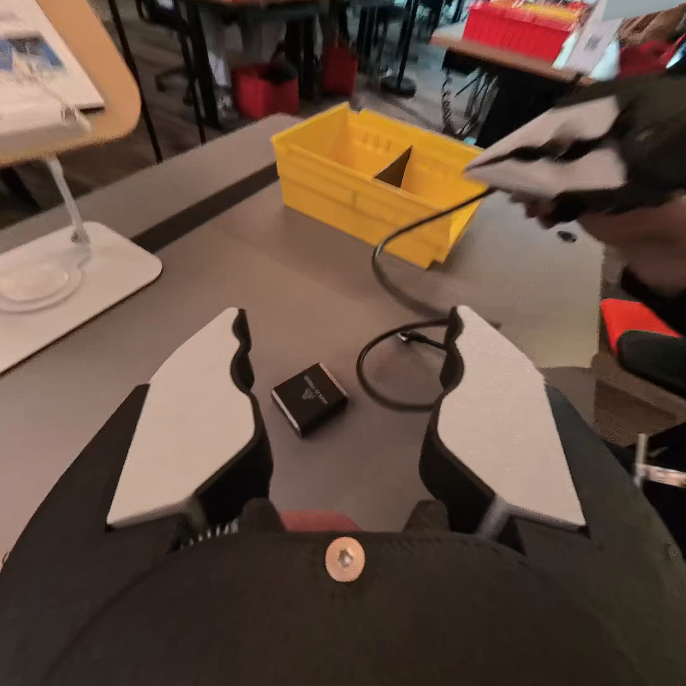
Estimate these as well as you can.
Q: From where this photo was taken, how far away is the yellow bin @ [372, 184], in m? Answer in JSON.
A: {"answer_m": 0.420}
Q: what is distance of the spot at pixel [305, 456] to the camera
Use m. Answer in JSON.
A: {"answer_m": 0.306}
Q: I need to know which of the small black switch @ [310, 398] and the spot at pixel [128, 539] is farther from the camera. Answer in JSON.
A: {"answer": "small black switch @ [310, 398]"}
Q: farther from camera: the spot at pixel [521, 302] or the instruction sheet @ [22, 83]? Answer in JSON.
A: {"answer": "spot at pixel [521, 302]"}
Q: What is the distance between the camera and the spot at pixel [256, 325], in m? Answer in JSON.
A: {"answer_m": 0.388}
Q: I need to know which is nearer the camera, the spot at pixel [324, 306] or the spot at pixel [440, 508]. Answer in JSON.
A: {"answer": "spot at pixel [440, 508]"}
